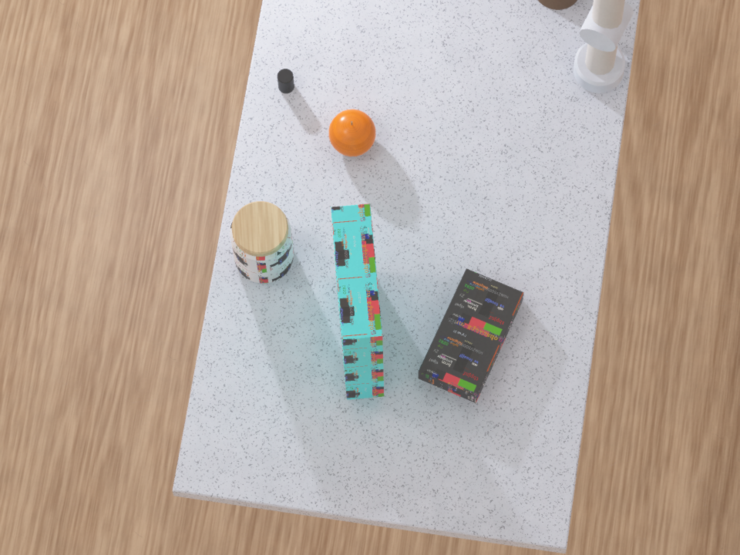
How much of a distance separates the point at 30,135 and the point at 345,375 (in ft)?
4.702

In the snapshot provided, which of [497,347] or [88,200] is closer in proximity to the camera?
[497,347]

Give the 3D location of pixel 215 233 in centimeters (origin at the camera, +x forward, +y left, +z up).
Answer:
(494.1, 28.0, 7.9)

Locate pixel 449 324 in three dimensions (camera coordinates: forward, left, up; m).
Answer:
(3.876, -0.112, -0.066)

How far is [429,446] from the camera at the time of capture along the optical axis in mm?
3853

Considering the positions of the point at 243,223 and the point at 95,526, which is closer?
the point at 243,223

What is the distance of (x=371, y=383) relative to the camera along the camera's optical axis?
3.813 meters

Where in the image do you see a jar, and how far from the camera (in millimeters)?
(261,242), 3827 millimeters

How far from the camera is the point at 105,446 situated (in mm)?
4811

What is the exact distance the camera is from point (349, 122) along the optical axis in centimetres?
395.0

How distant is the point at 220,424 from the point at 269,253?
25.4 centimetres

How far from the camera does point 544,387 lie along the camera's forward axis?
3.880 metres

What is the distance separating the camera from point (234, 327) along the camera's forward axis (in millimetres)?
3916

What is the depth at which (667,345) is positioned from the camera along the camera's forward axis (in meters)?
4.860

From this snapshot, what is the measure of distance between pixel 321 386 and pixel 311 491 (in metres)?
0.154

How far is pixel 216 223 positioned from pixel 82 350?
336mm

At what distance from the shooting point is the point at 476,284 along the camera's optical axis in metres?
3.895

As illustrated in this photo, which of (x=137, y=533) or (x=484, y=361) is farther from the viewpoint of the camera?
(x=137, y=533)
